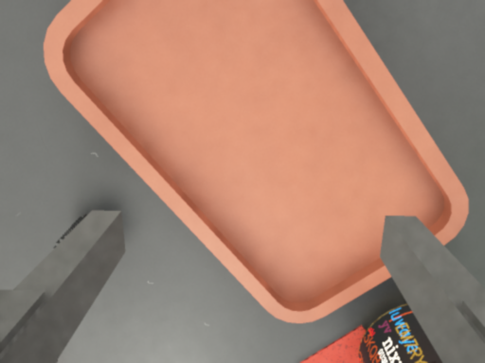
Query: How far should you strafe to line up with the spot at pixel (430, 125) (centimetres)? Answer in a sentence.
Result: The TCP must translate sideways to align with the spot at pixel (430, 125), by 7.9 cm to the right.
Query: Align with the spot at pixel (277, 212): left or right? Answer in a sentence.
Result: Measured against the claw, the spot at pixel (277, 212) lies right.
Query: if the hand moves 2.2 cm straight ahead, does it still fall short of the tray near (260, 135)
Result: yep
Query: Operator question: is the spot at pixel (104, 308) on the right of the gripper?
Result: nope
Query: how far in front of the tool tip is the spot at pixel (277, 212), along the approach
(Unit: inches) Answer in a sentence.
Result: Looking down the gripper's axis, the fingertips are behind the spot at pixel (277, 212) by 1.8 in.
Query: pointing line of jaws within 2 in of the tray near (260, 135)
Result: yep
